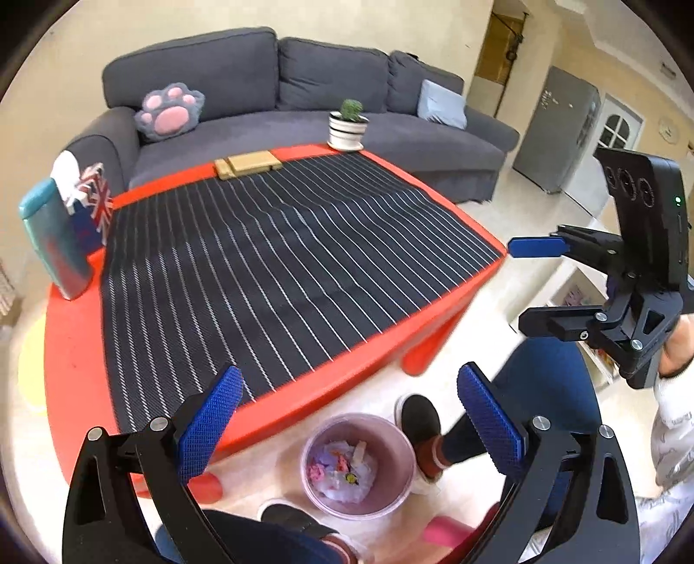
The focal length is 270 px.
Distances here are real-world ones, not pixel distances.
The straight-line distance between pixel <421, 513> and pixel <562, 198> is 401.5 centimeters.
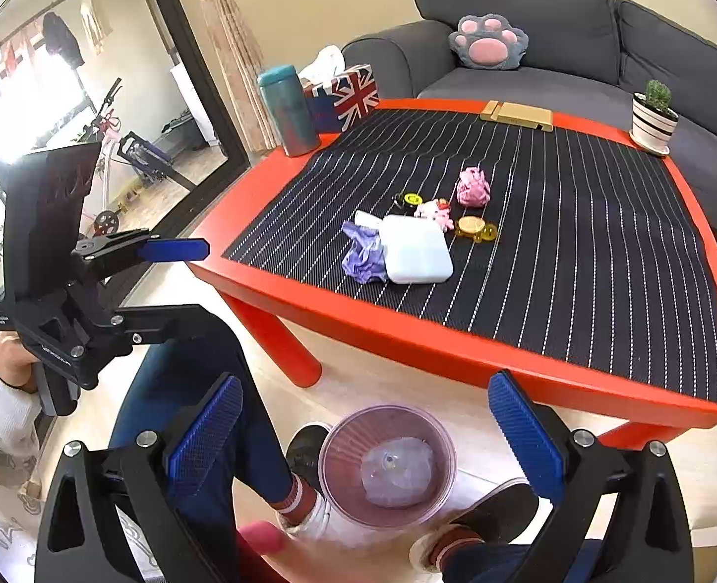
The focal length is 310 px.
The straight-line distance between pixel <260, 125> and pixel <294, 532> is 164.0 centimeters.
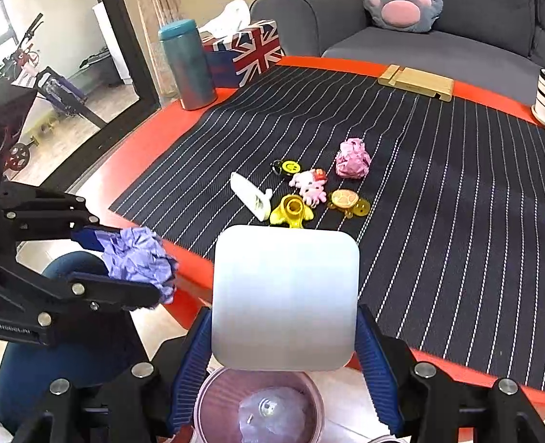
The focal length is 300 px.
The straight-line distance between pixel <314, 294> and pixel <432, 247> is 17.8 centimeters.
